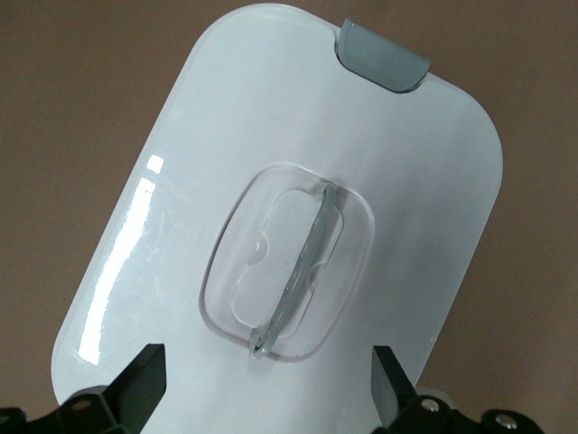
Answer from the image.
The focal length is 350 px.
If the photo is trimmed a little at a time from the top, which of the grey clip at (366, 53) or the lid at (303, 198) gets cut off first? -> the grey clip
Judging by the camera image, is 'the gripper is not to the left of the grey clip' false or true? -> false
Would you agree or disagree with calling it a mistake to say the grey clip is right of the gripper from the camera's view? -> disagree
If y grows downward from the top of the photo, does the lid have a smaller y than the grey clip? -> no
